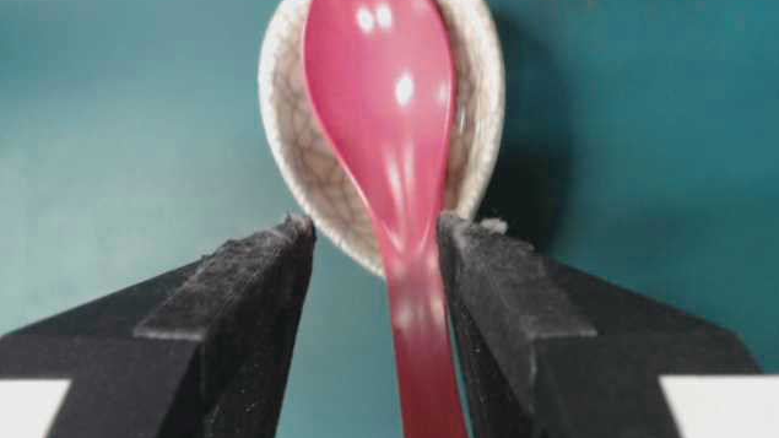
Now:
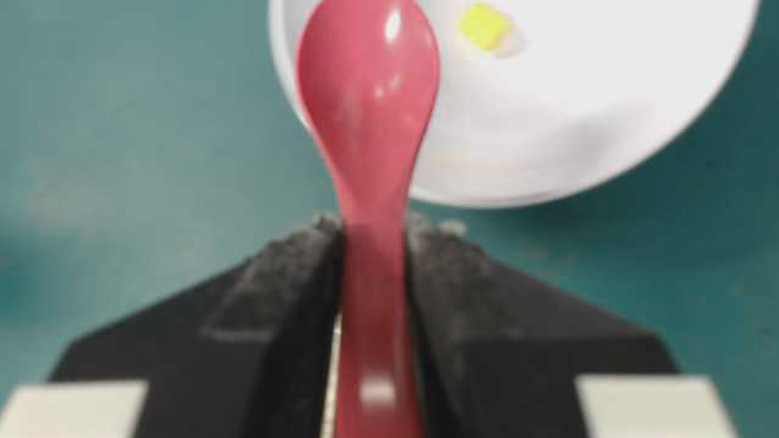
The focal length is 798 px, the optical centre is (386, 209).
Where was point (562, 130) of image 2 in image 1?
out of view
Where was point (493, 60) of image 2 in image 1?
out of view
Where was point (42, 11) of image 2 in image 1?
out of view
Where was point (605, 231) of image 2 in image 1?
out of view
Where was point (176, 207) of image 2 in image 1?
out of view
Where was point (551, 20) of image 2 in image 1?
out of view
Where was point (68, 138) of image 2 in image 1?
out of view
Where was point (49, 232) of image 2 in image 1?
out of view
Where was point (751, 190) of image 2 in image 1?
out of view
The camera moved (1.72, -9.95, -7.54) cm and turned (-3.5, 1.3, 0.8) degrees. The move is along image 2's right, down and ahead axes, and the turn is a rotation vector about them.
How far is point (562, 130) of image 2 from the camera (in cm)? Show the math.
In image 1: out of view, so can't triangulate
Estimated depth ≈ 28.1 cm
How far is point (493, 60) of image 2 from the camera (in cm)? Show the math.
In image 1: out of view, so can't triangulate
Estimated depth ≈ 30.3 cm
